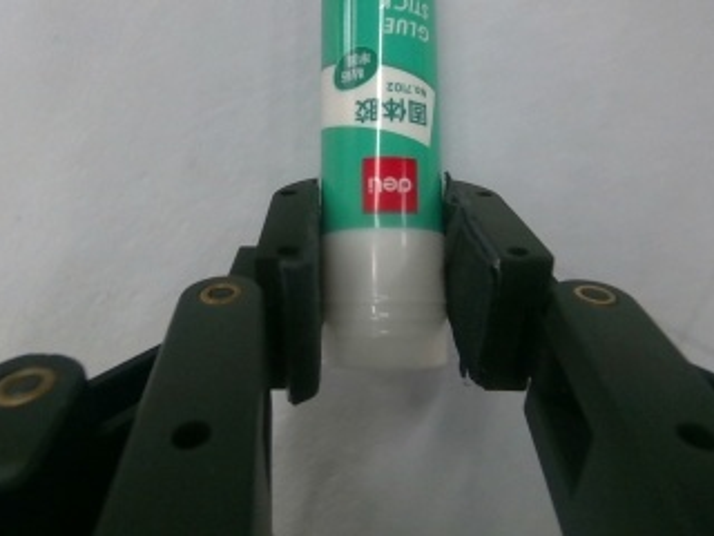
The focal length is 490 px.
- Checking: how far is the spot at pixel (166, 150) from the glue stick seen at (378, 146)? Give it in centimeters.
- 6.4 cm
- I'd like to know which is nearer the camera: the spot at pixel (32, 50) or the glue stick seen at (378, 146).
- the glue stick seen at (378, 146)
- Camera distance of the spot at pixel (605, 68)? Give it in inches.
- 4.6 in
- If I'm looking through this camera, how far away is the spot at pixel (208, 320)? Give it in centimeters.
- 6.8 cm
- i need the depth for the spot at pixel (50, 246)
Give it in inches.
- 4.8 in
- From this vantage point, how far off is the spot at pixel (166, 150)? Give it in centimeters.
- 12.1 cm
